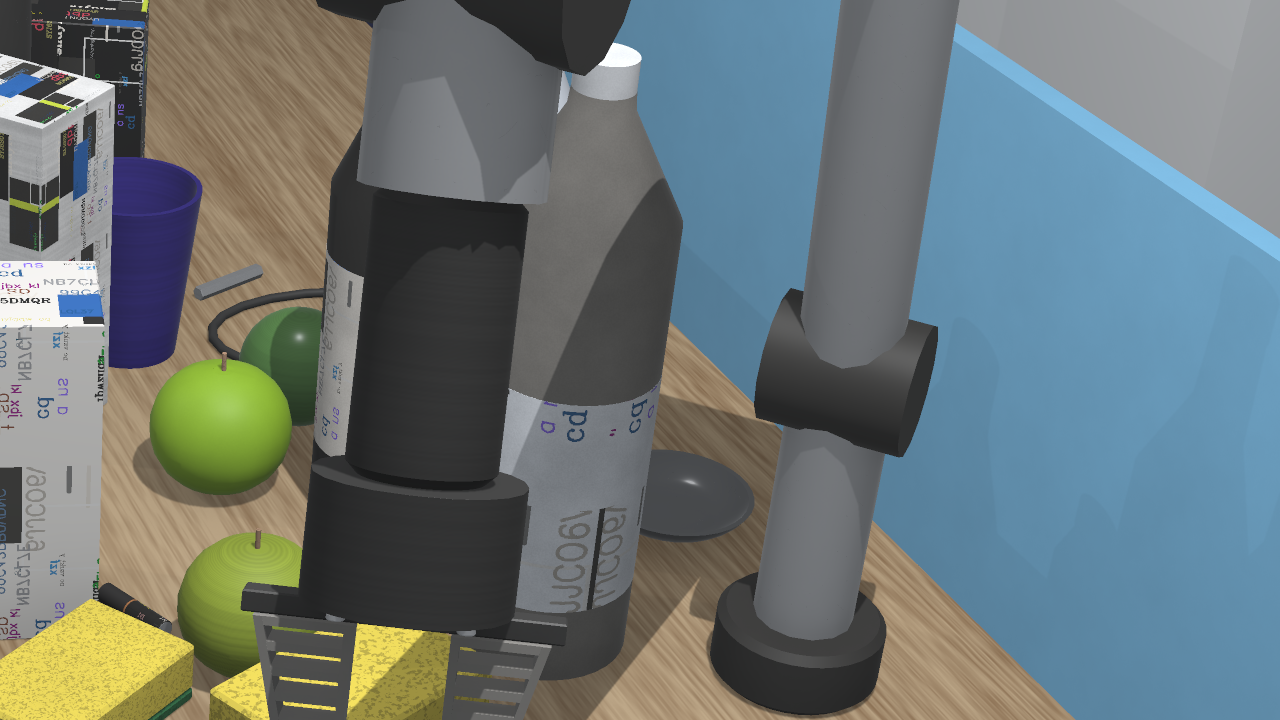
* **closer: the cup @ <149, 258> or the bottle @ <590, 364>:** the bottle
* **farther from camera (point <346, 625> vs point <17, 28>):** point <17, 28>
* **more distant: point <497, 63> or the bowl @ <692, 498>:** the bowl @ <692, 498>
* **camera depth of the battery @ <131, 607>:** 4.0 ft
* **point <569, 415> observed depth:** 3.8 ft
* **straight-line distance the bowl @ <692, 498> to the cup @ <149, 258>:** 1.1 ft
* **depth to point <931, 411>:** 5.5 ft
